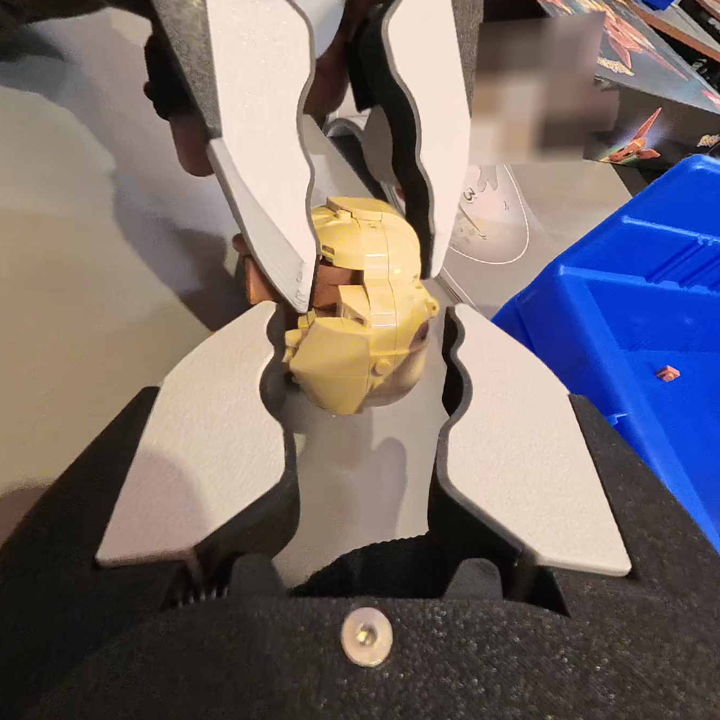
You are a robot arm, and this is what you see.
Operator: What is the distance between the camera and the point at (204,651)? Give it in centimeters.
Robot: 5.1
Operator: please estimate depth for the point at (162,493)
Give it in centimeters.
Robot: 7.2
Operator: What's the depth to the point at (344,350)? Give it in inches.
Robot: 5.1
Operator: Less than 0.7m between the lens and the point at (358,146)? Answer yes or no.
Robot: yes
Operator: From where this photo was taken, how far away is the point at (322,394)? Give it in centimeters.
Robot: 13.8
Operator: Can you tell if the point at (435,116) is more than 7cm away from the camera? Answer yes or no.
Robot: yes
